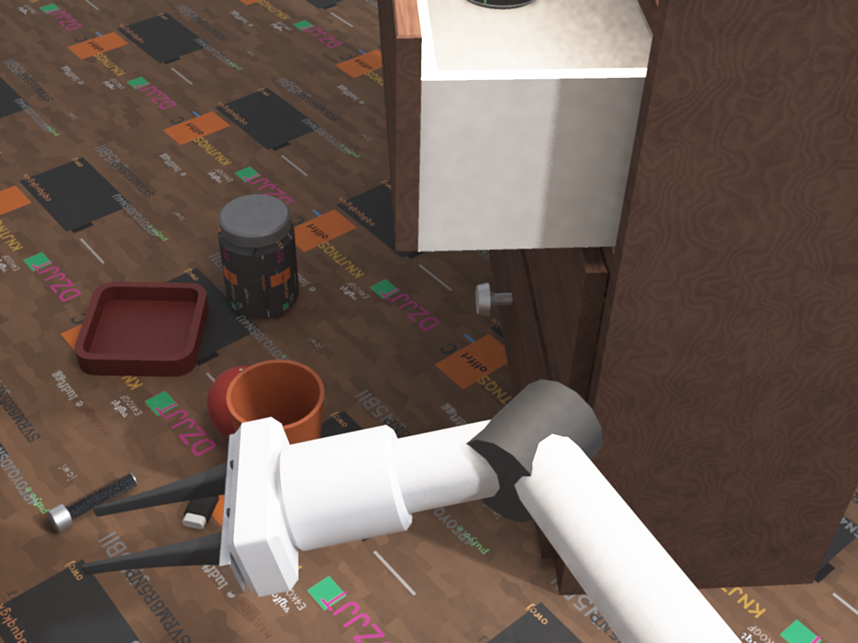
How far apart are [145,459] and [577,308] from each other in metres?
0.406

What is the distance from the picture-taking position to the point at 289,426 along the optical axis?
2.481ft

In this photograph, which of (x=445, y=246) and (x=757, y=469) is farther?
(x=757, y=469)

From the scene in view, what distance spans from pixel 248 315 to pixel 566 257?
0.407 metres

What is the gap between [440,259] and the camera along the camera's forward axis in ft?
3.460

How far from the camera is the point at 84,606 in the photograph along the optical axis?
2.506ft

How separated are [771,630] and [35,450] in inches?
22.62

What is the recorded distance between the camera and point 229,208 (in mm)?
946

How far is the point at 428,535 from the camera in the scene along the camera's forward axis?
2.673 ft

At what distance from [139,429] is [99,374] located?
75 mm

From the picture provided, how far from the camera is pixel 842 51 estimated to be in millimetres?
493

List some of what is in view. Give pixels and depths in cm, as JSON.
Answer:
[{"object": "plug", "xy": [199, 511], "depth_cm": 81.1}, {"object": "bolt", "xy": [86, 504], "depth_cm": 81.4}]

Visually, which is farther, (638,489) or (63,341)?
(63,341)

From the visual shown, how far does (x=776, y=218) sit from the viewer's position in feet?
1.827

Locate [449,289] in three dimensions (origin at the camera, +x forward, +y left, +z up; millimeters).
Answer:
(1022, -19, 30)

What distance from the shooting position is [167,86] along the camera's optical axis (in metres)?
1.280

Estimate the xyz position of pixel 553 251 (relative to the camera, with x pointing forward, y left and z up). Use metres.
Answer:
(0.697, -0.080, 0.045)
